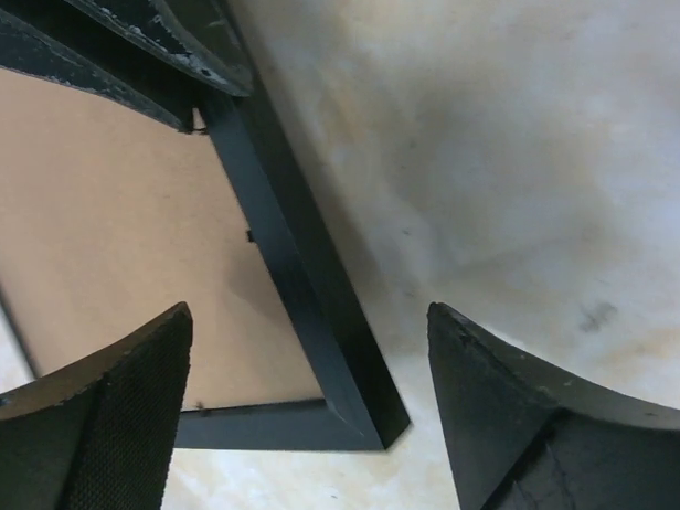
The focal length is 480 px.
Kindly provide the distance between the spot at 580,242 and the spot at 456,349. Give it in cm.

roughly 4.6cm

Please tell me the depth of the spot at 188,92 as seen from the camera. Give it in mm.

It's 131mm away.

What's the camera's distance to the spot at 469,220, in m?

0.147m or so.

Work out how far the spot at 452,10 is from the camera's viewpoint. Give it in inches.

It's roughly 5.2in from the lens.

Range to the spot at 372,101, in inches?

Approximately 6.0in.

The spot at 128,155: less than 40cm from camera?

yes

